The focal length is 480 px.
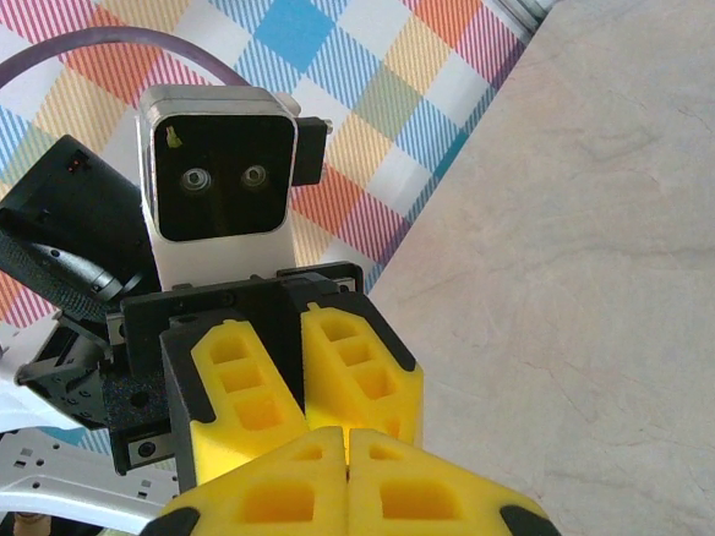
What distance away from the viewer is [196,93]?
144 millimetres

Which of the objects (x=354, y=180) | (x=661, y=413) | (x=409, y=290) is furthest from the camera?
(x=354, y=180)

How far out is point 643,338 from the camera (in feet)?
1.179

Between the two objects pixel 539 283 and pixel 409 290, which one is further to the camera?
pixel 409 290

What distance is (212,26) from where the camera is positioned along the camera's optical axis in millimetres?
651

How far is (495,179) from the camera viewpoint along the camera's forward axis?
2.051 feet

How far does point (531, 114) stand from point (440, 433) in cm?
41.9

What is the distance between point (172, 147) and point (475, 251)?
1.579ft

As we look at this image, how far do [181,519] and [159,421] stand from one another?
0.116 metres

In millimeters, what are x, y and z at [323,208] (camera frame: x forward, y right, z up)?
(763, -54, 94)

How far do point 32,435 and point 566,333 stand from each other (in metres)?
0.481

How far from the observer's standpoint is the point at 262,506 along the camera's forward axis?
7.1 cm

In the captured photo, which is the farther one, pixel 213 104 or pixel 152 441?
pixel 152 441

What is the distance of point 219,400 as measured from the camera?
0.115 meters

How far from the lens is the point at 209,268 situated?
177 mm

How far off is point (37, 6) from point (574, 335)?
2.337ft

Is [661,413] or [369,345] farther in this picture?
[661,413]

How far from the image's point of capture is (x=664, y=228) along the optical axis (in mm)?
392

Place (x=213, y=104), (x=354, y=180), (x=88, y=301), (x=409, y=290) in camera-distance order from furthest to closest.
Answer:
(x=354, y=180)
(x=409, y=290)
(x=88, y=301)
(x=213, y=104)

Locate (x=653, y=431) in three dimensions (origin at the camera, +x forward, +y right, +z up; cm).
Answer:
(32.2, 19.5, -10.8)

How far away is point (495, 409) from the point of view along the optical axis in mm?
436

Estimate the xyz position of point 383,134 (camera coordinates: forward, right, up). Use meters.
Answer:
(0.767, 0.041, 0.213)

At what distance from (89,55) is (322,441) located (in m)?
0.695
